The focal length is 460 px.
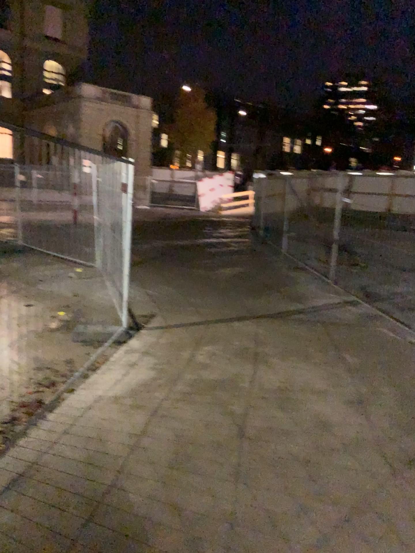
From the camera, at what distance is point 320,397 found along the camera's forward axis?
3.46m

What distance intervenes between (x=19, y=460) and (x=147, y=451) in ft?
2.13

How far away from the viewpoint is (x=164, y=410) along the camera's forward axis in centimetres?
305

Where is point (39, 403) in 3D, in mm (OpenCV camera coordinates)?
(-1123, 894, 3084)

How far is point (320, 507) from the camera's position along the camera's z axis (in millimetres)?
2176

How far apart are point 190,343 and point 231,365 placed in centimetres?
68

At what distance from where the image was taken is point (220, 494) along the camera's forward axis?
7.25ft

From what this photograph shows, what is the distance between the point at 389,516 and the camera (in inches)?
84.6

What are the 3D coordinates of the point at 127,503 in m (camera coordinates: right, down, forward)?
(-0.36, 1.05, 2.07)

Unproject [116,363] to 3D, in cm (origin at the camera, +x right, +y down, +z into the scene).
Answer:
(-76, 78, 390)

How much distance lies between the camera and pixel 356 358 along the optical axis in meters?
4.47

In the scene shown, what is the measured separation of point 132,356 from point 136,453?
5.41 feet

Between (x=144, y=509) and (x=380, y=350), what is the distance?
11.4 feet

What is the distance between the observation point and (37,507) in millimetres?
1992

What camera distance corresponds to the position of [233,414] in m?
3.06

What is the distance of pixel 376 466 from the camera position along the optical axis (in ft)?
8.41
